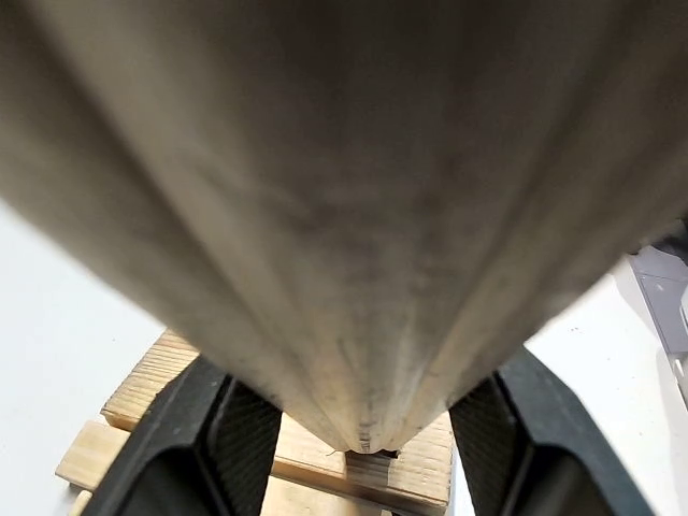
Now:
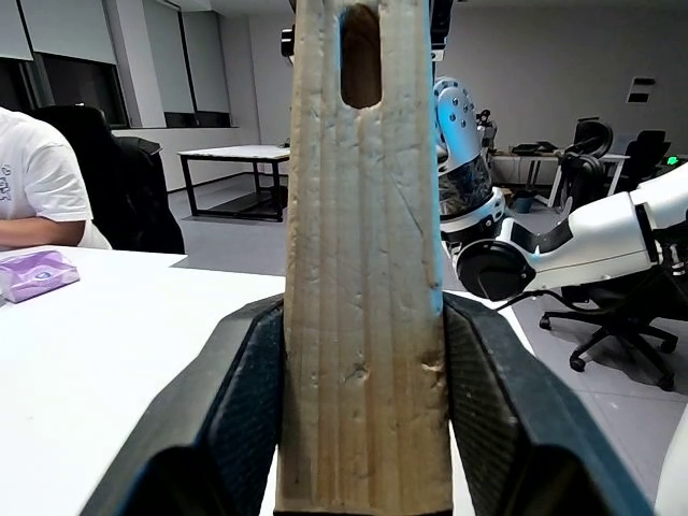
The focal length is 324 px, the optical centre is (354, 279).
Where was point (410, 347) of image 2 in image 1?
moved
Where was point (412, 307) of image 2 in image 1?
moved
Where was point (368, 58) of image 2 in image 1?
moved
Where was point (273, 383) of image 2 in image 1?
on the gripper
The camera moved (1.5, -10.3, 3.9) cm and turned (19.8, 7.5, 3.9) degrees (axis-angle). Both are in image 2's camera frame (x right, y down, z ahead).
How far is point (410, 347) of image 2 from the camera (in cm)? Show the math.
In image 1: it moved, so can't triangulate
Depth ≈ 7.8 cm
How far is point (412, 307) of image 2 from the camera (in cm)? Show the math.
In image 1: it moved, so can't triangulate
Depth ≈ 7.9 cm
